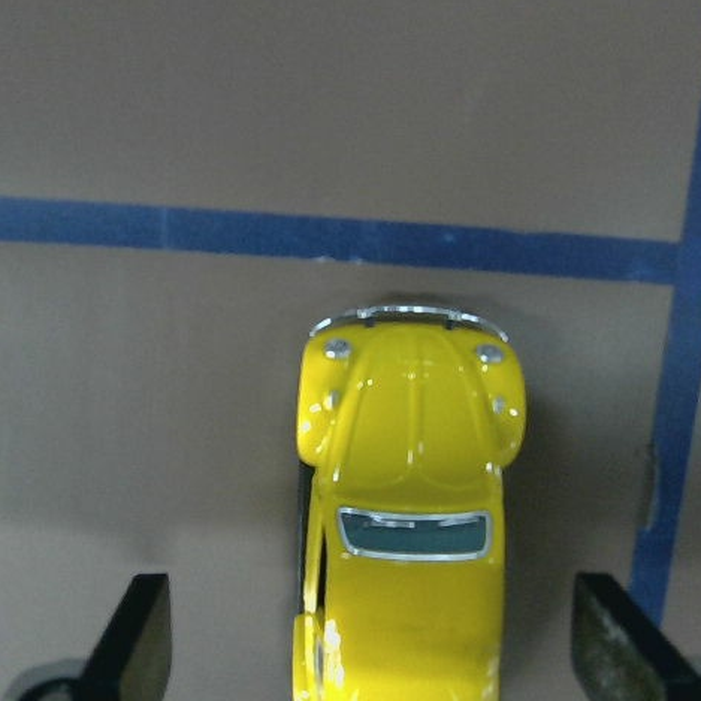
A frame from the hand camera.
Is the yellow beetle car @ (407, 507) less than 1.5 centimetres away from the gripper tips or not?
No
